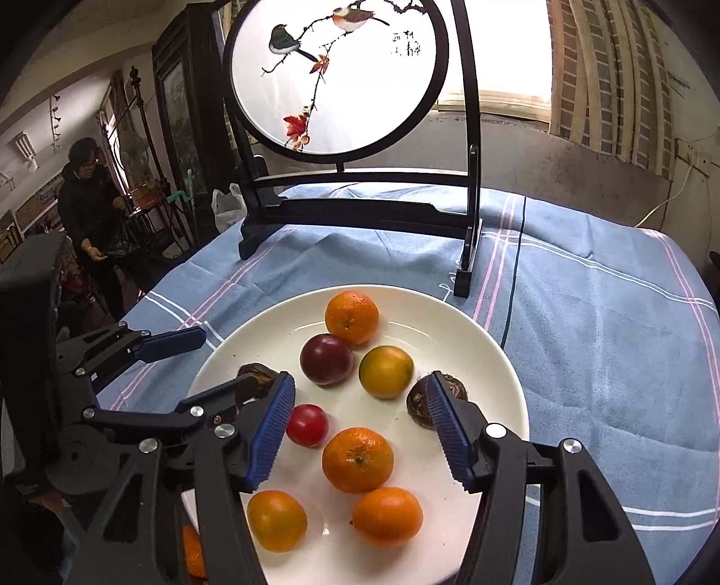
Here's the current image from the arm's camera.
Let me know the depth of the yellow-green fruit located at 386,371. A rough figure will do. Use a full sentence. The depth of the yellow-green fruit located at 386,371 is 18 cm.
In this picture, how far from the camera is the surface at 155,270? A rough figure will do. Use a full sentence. The surface at 155,270 lies at roughly 214 cm from the camera.
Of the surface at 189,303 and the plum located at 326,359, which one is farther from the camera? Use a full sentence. When the plum located at 326,359 and the surface at 189,303 are compared by camera distance, the farther is the surface at 189,303.
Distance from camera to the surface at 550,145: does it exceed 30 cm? yes
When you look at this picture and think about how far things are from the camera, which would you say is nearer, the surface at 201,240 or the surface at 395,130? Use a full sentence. Of the surface at 201,240 and the surface at 395,130, the one in front from the camera's view is the surface at 395,130.
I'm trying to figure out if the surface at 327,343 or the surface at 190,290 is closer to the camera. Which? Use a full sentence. Measured from the camera, the closer of the surface at 327,343 and the surface at 190,290 is the surface at 327,343.
